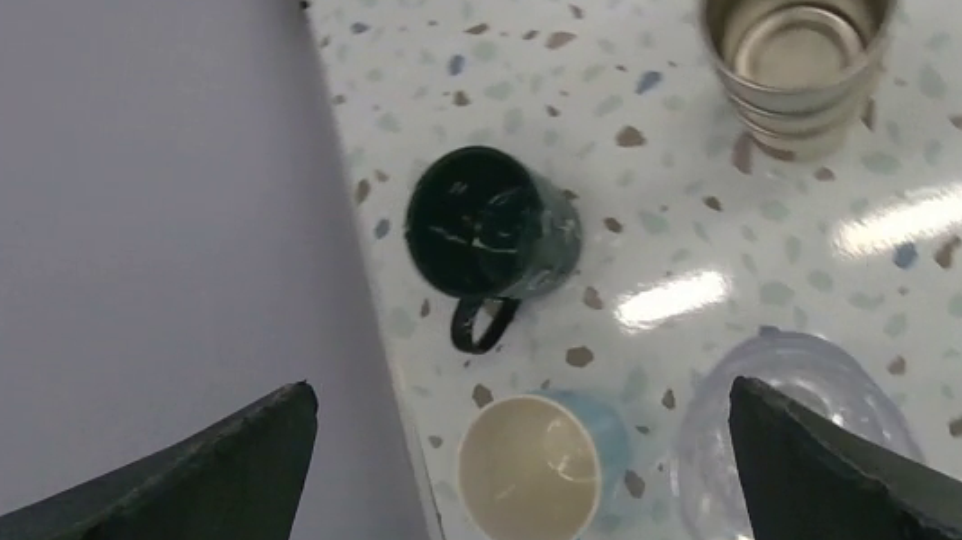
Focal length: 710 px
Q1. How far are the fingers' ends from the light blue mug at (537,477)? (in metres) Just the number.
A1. 0.296

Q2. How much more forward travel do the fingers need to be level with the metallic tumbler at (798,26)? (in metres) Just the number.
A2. 0.244

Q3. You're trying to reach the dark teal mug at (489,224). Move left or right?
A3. left

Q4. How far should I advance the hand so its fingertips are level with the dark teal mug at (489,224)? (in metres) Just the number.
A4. 0.268

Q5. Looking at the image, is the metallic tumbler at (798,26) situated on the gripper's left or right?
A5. right

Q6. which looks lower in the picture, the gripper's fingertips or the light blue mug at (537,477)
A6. the light blue mug at (537,477)

